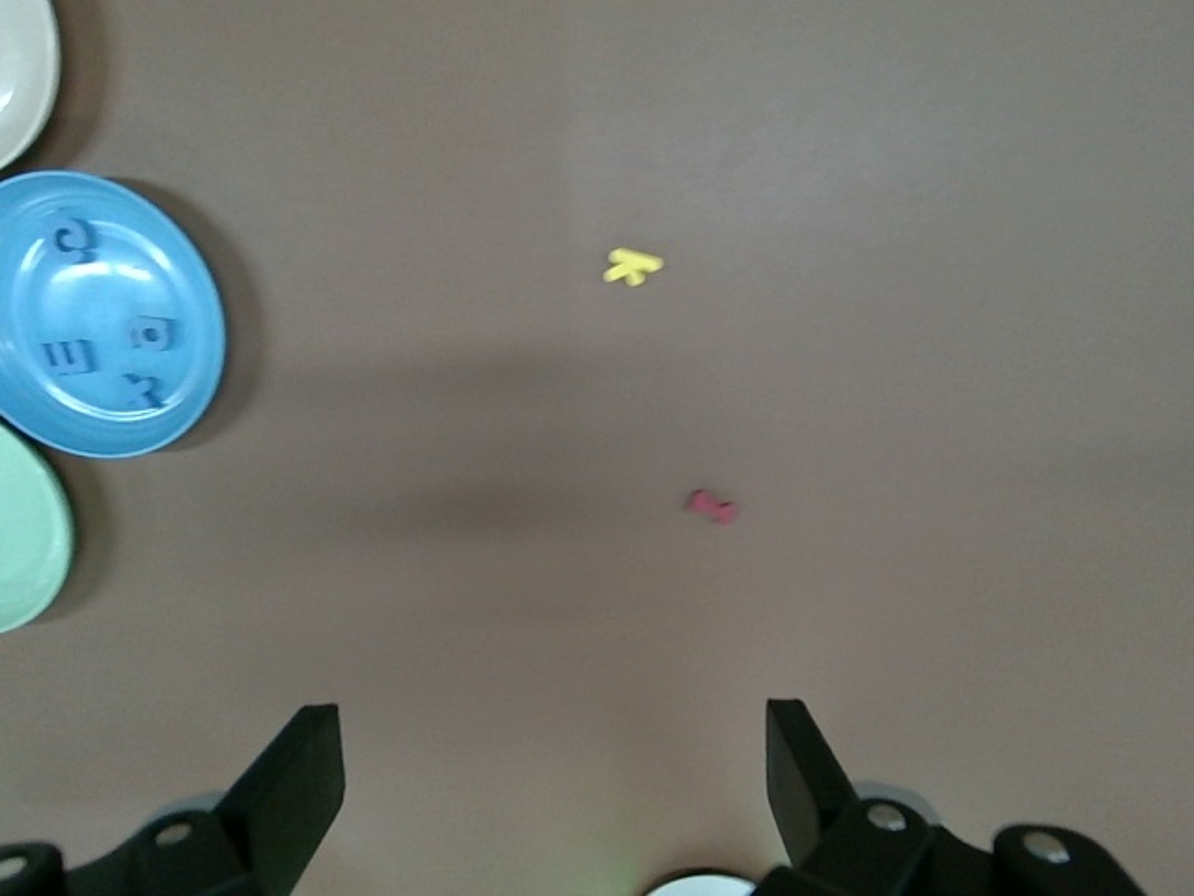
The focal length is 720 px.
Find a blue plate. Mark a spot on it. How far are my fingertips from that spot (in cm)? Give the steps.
Where the fingertips would meet: pixel (553, 714), depth ~ 16.4 cm
Blue plate: pixel (109, 299), depth ~ 51.9 cm
Ahead = object depth - fingertip depth = 51.9 - 16.4 = 35.5 cm
Right of the fingertips ~ -34.6 cm
Down from the fingertips ~ -17.0 cm
Total distance = sqrt(ahead**2 + right**2 + down**2) = sqrt(35.5**2 + (-34.6)**2 + (-17.0)**2) = 52.4 cm
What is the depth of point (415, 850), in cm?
64.7
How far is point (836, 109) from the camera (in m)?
0.467
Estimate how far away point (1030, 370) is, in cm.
50.6
